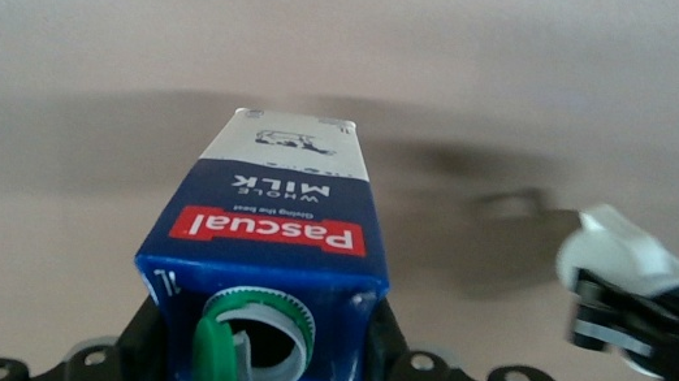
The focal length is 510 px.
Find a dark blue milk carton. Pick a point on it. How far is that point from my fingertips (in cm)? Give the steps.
Where the fingertips would meet: at (269, 330), depth ≈ 16.4 cm
Dark blue milk carton: at (260, 263), depth ≈ 13.6 cm
Ahead = object depth − fingertip depth = 13.6 − 16.4 = -2.8 cm
Right of the fingertips ≈ 0.0 cm
Down from the fingertips ≈ -2.9 cm
Straight-line distance = √(ahead² + right² + down²) = √((-2.8)² + 0.0² + (-2.9)²) = 4.0 cm
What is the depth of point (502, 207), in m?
0.465
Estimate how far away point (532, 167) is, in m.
0.453
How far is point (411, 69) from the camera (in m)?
0.422
